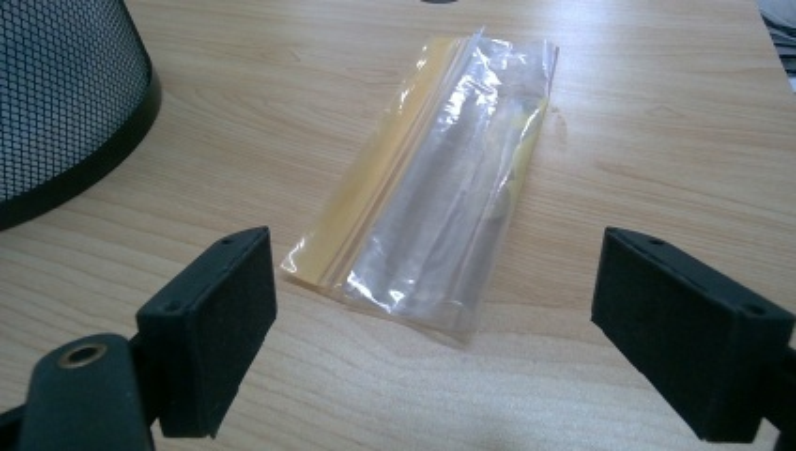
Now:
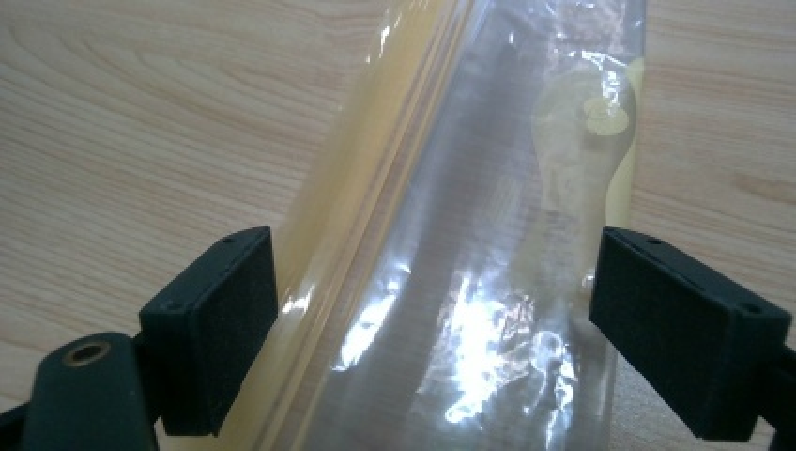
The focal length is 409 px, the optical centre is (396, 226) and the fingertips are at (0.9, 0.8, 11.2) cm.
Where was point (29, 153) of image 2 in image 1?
[208, 147]
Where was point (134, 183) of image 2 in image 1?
[263, 160]
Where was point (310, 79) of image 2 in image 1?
[359, 114]
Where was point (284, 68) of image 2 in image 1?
[345, 109]
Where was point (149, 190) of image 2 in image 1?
[271, 164]
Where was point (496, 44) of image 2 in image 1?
[464, 96]
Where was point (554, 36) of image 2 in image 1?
[498, 92]
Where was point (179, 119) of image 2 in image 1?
[287, 132]
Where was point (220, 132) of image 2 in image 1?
[310, 138]
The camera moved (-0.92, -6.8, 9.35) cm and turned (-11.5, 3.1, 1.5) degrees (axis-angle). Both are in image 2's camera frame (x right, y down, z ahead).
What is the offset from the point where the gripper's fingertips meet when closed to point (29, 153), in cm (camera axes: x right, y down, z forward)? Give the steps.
Same point in image 1: (208, 147)
Lens distortion: small
Corrected for the turn = (208, 147) rotated by (11.5, -3.1, -1.5) degrees = (164, 59)
Parallax in x = 164 - 29 = 135 px
Pixels from centre = 164 - 396 = -232 px
Depth = (focal length * move right - pixels from centre * move ahead) / parallax = (409 * (-0.92) - (-232) * 9.35) / 135 = (-376.28 - (-2169.2)) / 135 = 1792.92 / 135 = 13.3 cm
Right of the camera: about -12.1 cm
Down from the camera: about -2.4 cm
Offset = (right, down, depth) - fingertips = (-12.1, -2.4, 13.3) - (0.9, 0.8, 11.2) = (-13.0, -3.2, 2.1) cm
Is that point where the fingertips would close? no
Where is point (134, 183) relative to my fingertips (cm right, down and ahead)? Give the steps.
Same point in image 1: (263, 160)
Lens distortion: small
Corrected for the turn = (263, 160) rotated by (11.5, -3.1, -1.5) degrees = (227, 74)
Parallax in y = 74 - 183 = -109 px
Pixels from centre = 74 - 226 = -152 px
Depth = (focal length * move down - pixels from centre * move ahead) / parallax = (409 * (-6.8) - (-152) * 9.35) / (-109) = (-2781.2 - (-1421.2)) / (-109) = -1360 / (-109) = 12.5 cm
Right of the camera = (x - centre x) * depth / focal length = (134 - 396) * 12.5 / 409 = -8.0 cm
Down from the camera = (y - centre y) * depth / focal length = (183 - 226) * 12.5 / 409 = -1.3 cm
Offset = (right, down, depth) - fingertips = (-8.0, -1.3, 12.5) - (0.9, 0.8, 11.2) = (-8.9, -2.1, 1.3) cm
Is that point where the fingertips would close? no
